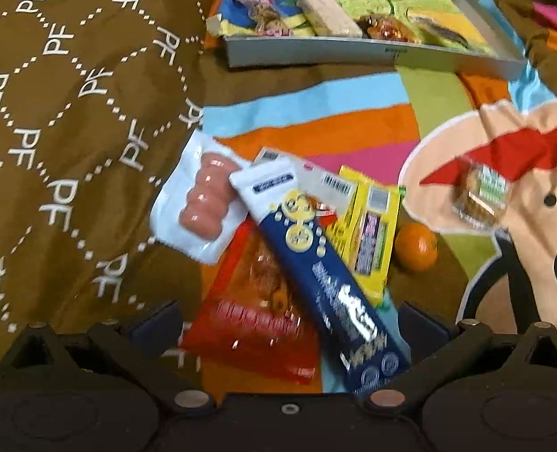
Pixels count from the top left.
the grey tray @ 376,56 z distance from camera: 30 cm
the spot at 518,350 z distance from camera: 7 cm
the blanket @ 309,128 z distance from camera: 28 cm
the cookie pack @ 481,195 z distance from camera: 25 cm
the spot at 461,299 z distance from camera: 22 cm
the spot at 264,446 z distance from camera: 5 cm
